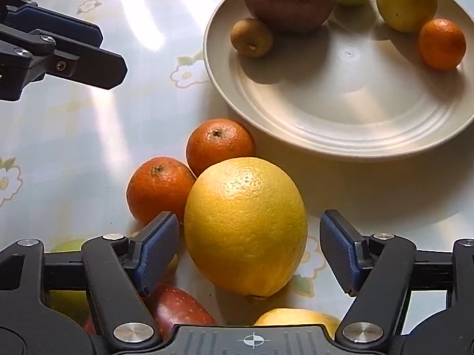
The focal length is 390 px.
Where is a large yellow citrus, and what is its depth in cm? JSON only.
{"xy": [246, 224], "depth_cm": 15.3}
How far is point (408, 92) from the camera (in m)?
0.243
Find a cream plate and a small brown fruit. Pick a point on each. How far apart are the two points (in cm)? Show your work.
Cream plate: at (351, 118), depth: about 23.7 cm
Small brown fruit: at (252, 37), depth: about 25.8 cm
Offset across the image: about 8.2 cm
Depth offset = 25.8 - 23.7 = 2.1 cm
Total distance = sqrt(offset across the image^2 + depth offset^2) = sqrt(8.2^2 + 2.1^2) = 8.5 cm
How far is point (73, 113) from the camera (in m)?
0.270
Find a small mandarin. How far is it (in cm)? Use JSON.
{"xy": [442, 43], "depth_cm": 23.0}
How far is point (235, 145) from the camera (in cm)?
20.5
